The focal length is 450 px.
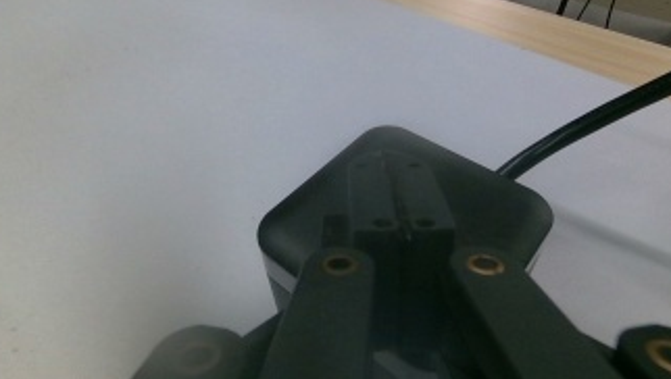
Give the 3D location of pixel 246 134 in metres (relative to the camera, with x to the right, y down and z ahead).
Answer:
(-0.045, -0.028, 0.230)

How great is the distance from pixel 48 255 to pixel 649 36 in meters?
1.41

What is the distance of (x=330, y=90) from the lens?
25.2 cm

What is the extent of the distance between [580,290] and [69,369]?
17.8 cm

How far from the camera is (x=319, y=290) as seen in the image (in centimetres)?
6.4

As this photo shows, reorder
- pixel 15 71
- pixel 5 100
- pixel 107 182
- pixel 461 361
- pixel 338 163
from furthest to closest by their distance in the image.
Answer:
pixel 15 71
pixel 5 100
pixel 107 182
pixel 338 163
pixel 461 361

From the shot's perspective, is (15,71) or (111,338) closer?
(111,338)

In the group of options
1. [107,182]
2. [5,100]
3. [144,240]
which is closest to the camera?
[144,240]

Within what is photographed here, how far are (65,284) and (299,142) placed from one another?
114mm

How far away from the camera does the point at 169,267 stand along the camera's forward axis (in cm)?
17.9

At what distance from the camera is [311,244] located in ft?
0.31

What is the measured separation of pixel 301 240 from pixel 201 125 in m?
0.16

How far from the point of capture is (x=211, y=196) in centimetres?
20.3

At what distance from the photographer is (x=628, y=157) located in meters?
0.21

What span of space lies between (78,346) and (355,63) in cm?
19.8

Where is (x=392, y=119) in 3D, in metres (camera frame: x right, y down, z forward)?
(0.030, -0.036, 0.232)

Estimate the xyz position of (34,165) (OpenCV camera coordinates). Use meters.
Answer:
(-0.148, -0.012, 0.223)

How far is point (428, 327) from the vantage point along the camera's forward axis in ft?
0.26

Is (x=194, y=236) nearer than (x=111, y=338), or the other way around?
(x=111, y=338)

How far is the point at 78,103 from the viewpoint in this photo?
256mm

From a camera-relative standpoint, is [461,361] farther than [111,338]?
No

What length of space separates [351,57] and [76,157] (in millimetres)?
161

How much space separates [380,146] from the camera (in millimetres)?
125
